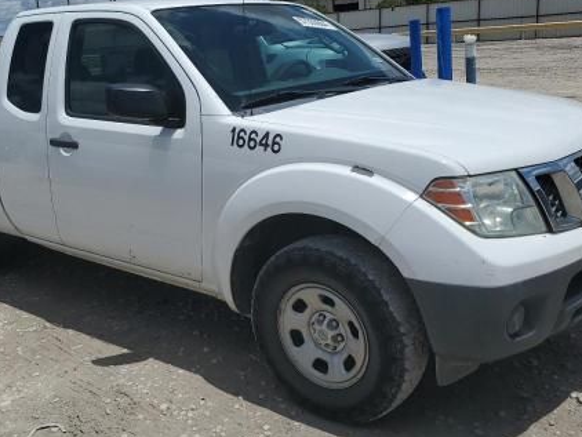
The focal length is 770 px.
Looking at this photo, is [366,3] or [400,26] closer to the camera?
[400,26]

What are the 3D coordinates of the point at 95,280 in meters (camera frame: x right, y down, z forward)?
(-1.40, 0.44, 5.45)

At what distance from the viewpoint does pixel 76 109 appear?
13.8ft

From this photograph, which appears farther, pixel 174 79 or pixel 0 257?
pixel 0 257

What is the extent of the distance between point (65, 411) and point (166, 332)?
0.93 metres

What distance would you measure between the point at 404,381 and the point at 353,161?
2.94 feet

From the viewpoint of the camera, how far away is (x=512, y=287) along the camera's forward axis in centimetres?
285

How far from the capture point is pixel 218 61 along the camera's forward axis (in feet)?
12.5

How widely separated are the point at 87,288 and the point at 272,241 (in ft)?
7.23

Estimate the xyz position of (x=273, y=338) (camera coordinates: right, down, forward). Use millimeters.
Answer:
(-79, 537, 3472)

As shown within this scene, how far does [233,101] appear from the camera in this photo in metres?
3.61

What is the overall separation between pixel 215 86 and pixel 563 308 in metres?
1.81

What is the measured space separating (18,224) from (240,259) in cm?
189

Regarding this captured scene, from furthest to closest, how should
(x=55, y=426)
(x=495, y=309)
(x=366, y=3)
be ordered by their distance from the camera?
(x=366, y=3) > (x=55, y=426) > (x=495, y=309)

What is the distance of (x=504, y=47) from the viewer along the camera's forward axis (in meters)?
28.0

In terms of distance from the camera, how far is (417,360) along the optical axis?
311 cm

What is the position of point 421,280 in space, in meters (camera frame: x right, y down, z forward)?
(0.49, 0.23, 2.94)

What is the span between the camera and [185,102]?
3.66 meters

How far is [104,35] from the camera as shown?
4154mm

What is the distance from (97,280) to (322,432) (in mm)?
2596

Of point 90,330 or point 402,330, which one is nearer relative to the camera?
point 402,330

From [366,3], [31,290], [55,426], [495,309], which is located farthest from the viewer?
[366,3]

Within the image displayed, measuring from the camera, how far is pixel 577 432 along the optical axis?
3.32 metres
